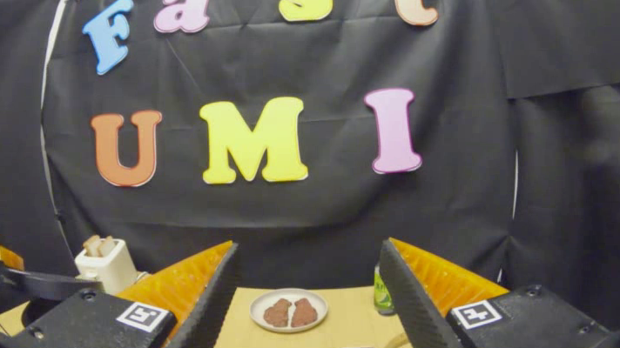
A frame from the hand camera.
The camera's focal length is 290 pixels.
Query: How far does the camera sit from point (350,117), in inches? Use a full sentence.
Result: From the look of it, point (350,117) is 34.0 in from the camera.
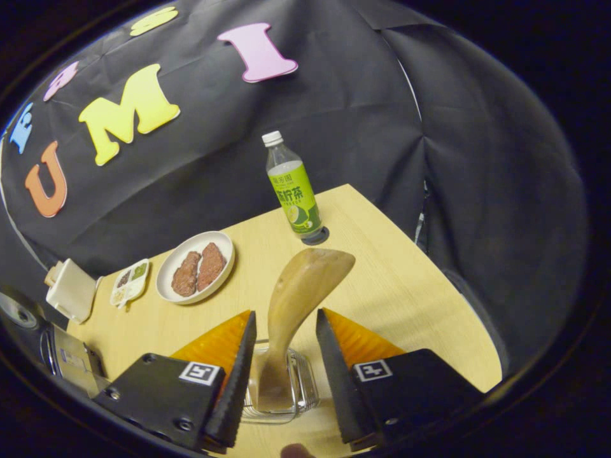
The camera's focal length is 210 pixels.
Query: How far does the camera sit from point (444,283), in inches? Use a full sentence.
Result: From the look of it, point (444,283) is 8.4 in from the camera.
